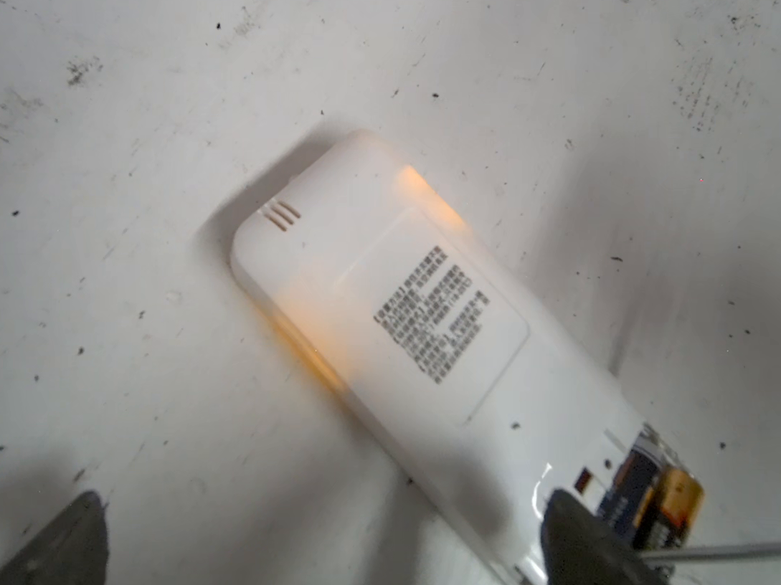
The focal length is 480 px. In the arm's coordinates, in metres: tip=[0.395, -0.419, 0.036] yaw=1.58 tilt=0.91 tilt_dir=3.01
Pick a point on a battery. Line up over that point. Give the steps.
Battery: at (675, 505)
Spot straight below the gripper: (301, 510)
Offset right in the picture ≈ 0.090 m
Offset up in the picture ≈ 0.000 m
Picture right, in the arm's axes = (cos(yaw), sin(yaw)) = (cos(1.58), sin(1.58)) = (-0.009, 1.000)
Picture up, in the arm's axes = (-sin(yaw), cos(yaw)) = (-1.000, -0.009)
Move = offset right × picture right + offset up × picture up = 0.090 × (-0.009, 1.000) + 0.000 × (-1.000, -0.009) = (-0.001, 0.090) m
New position = tip + move = (0.395, -0.419) + (-0.001, 0.090) = (0.394, -0.329) m
Length of the move = √((-0.001)² + 0.090²) = 0.090 m
Lined up already (within 0.02 m)? 0.090 ≥ 0.02, so no
